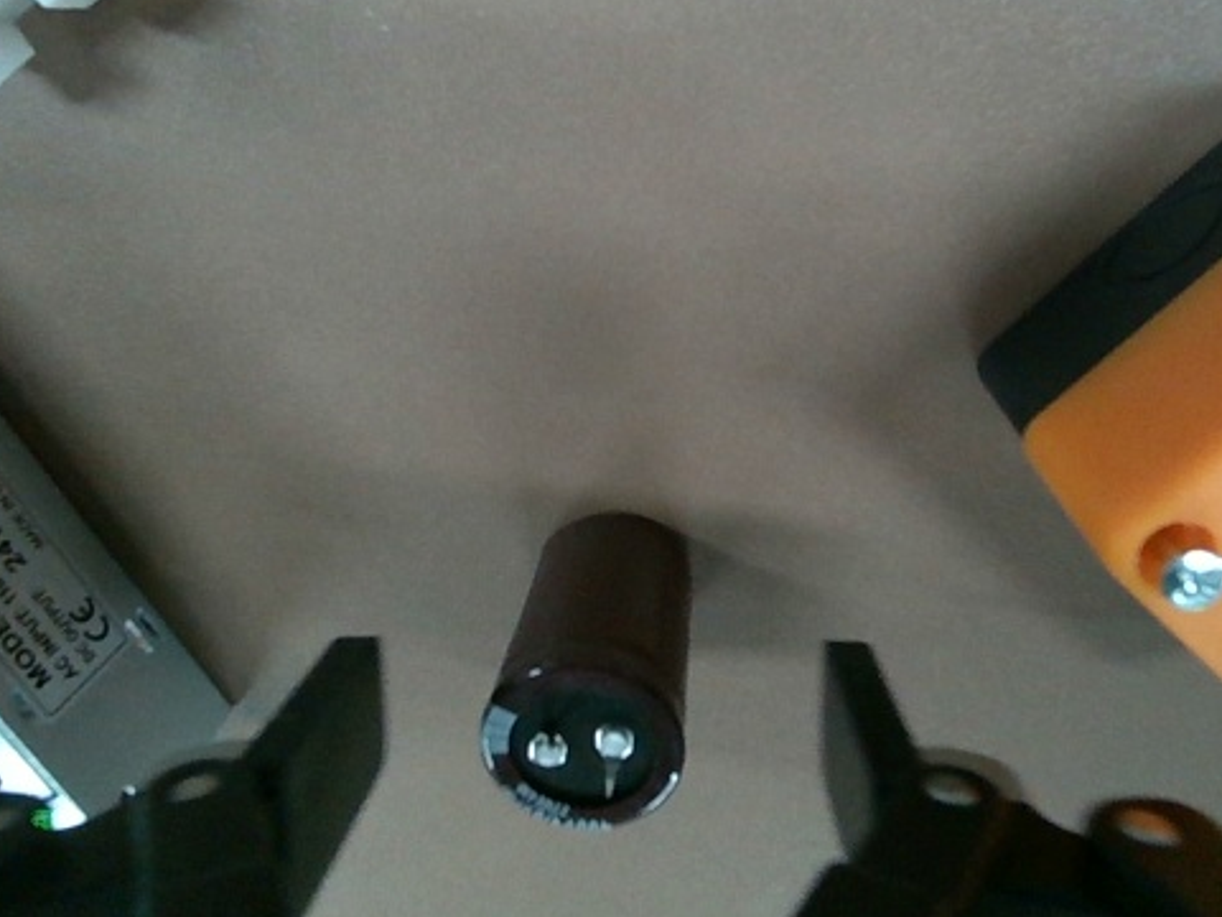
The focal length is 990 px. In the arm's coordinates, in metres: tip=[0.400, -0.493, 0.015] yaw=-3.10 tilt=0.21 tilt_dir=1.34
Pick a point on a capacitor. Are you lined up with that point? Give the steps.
Capacitor: at (586, 668)
Going straight down, the gripper lands at: (600, 715)
Offset right in the image ≈ 0.001 m
Offset up in the image ≈ 0.024 m
Image right, in the arm's axes = (cos(yaw), sin(yaw)) = (cos(-3.10), sin(-3.10)) = (-0.999, -0.042)
Image up, in the arm's axes = (-sin(yaw), cos(yaw)) = (0.042, -0.999)
Move = offset right × image right + offset up × image up = 0.001 × (-0.999, -0.042) + 0.024 × (0.042, -0.999) = (0.000, -0.024) m
New position = tip + move = (0.400, -0.493) + (0.000, -0.024) = (0.400, -0.517) m
Length of the move = √(0.000² + (-0.024)²) = 0.024 m
Lined up (within 0.02 m)? 0.024 ≥ 0.02, so no
